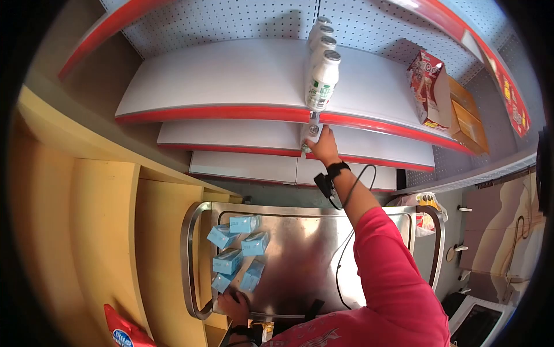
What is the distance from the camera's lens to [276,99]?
0.393 meters

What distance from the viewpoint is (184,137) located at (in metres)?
0.701

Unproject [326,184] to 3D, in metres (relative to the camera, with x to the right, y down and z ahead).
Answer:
(0.125, 0.029, 0.437)

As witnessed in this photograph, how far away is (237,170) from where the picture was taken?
3.540 ft

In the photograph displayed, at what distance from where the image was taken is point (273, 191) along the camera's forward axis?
119.3 cm

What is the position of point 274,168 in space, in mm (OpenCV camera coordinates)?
(-16, -32, 1078)

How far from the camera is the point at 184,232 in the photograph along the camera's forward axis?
37.2 cm

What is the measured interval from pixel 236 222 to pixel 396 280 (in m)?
0.341

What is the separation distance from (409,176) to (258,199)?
1.090m

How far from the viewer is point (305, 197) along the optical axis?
3.973 feet

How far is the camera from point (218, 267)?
372mm

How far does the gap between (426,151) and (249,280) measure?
36.36 inches

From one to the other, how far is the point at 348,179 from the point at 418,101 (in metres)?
0.337

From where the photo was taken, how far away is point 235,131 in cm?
68.1

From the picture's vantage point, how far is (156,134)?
69.0 centimetres

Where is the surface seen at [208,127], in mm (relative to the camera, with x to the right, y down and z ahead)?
(-282, -189, 680)
